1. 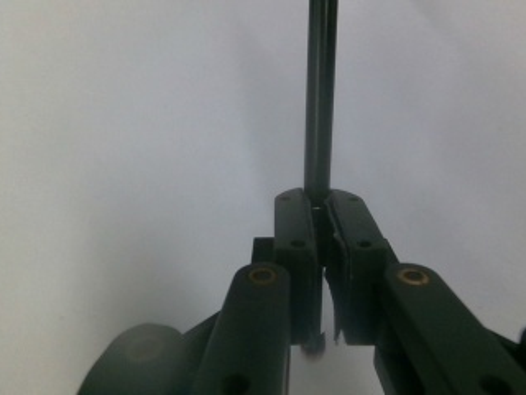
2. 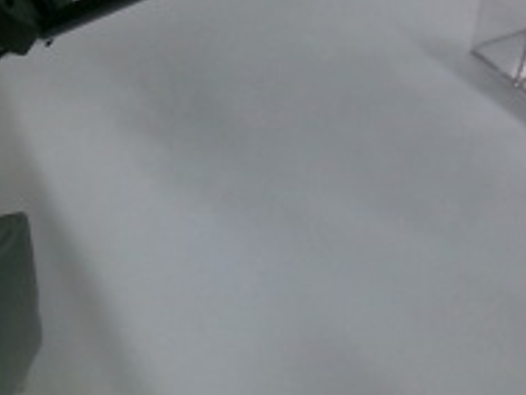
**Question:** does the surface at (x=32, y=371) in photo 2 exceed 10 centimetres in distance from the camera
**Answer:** Yes

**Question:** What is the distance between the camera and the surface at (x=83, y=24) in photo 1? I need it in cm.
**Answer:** 19.0 centimetres

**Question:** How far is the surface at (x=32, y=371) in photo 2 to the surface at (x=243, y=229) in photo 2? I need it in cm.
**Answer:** 9.9 centimetres

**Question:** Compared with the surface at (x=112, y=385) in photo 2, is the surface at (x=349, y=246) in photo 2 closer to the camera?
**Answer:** No

